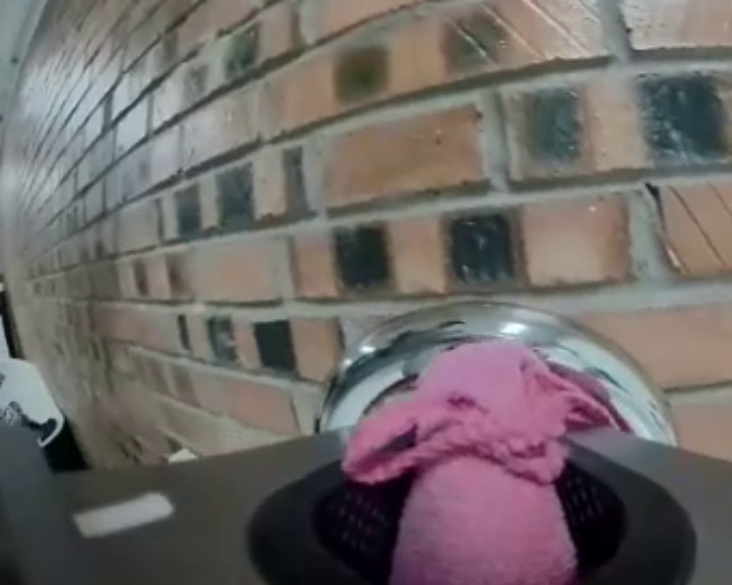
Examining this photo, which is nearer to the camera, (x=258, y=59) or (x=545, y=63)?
(x=545, y=63)

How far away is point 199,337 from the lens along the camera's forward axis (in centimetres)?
33.7

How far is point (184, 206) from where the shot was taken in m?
0.31

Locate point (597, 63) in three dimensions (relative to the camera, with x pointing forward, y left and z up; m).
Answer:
(0.110, -0.107, 0.115)

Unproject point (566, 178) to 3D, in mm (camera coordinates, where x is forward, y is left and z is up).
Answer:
(133, -96, 57)

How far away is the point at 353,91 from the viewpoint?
0.618 feet

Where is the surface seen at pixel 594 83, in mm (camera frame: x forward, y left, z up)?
(113, -106, 105)

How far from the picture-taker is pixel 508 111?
14.1cm

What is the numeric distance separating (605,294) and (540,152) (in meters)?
0.08

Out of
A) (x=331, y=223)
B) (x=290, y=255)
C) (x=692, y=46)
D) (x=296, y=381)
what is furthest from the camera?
(x=296, y=381)

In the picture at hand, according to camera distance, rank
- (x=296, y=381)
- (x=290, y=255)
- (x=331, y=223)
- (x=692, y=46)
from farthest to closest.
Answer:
1. (x=296, y=381)
2. (x=290, y=255)
3. (x=331, y=223)
4. (x=692, y=46)

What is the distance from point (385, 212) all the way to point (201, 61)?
0.818 ft

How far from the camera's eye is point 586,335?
0.277 feet

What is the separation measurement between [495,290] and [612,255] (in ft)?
0.21

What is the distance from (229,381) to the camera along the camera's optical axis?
324 millimetres

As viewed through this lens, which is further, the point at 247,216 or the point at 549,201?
the point at 247,216

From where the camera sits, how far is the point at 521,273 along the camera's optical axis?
156 millimetres

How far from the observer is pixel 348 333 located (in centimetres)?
22.8

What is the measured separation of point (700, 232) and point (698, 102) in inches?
2.65

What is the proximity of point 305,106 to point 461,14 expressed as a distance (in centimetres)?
11.8

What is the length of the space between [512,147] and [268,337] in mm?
227

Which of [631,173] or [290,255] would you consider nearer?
[631,173]

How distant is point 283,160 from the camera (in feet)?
0.75
